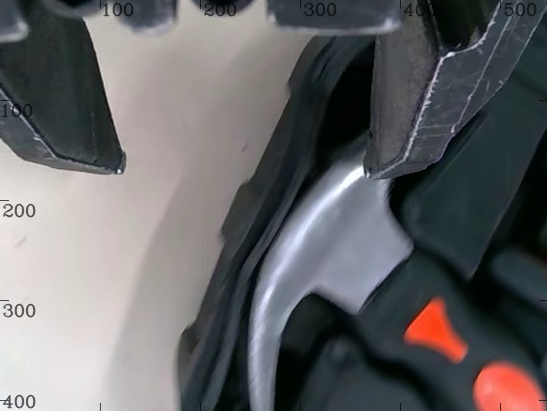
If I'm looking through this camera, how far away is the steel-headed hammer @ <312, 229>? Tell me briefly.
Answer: Roughly 11.8 cm.
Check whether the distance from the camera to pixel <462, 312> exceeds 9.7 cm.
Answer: Yes.
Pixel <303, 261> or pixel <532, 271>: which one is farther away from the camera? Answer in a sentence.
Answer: It's pixel <532, 271>.
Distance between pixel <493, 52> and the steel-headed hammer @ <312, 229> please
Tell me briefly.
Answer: Somewhere around 6.6 cm.
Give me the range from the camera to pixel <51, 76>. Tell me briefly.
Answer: About 7.6 cm.
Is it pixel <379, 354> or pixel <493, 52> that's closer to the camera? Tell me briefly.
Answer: Pixel <493, 52>.
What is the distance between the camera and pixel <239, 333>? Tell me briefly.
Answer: Looks like 12.1 cm.
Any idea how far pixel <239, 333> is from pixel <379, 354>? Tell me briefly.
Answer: Just about 4.2 cm.
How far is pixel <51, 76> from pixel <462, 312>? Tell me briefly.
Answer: Around 11.9 cm.
